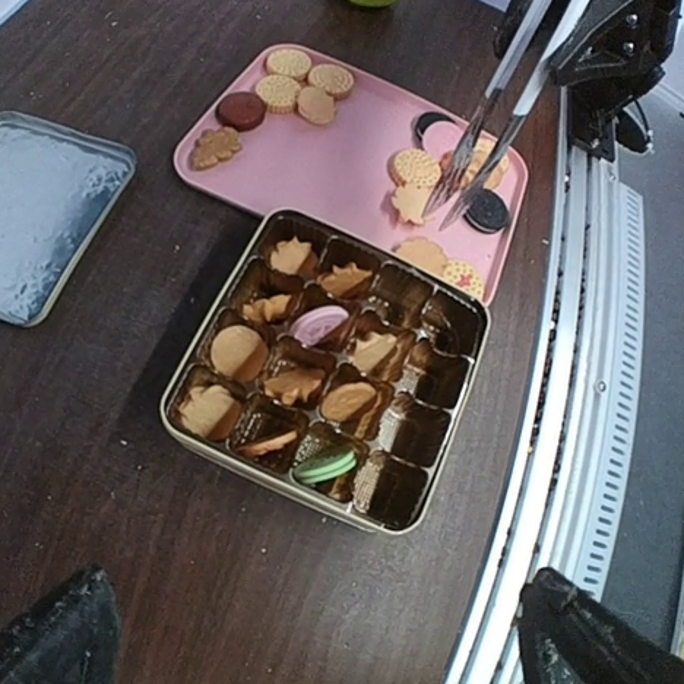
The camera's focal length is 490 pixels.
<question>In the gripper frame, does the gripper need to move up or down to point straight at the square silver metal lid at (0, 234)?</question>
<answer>up</answer>
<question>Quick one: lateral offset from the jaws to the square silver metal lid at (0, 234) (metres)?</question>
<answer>0.278 m to the left</answer>
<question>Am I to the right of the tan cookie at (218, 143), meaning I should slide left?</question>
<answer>yes</answer>
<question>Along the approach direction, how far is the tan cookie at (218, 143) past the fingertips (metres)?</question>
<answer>approximately 0.383 m</answer>
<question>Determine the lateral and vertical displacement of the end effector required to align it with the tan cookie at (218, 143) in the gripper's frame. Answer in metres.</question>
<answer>0.090 m to the left and 0.085 m up</answer>
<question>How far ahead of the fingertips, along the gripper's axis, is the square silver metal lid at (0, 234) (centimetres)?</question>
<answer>approximately 30.6 cm</answer>
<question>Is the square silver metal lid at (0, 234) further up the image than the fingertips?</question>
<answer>yes</answer>
